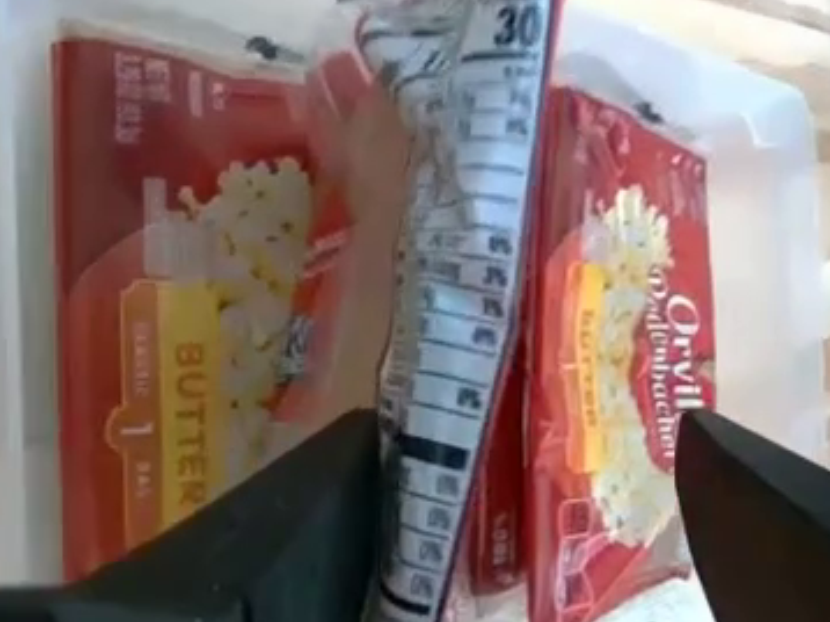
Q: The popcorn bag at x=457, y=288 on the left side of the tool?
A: yes
